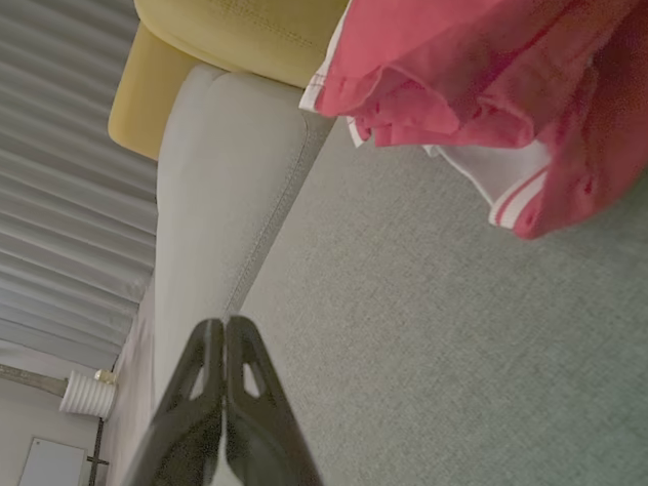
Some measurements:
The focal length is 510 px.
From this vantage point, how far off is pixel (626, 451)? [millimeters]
149 mm.
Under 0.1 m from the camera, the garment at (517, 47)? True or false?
False.
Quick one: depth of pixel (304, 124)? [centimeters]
66.5 cm.
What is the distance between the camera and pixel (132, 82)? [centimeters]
266.3 cm.
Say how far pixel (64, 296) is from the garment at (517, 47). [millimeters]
4357 mm.
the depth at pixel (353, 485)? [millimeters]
226 mm.
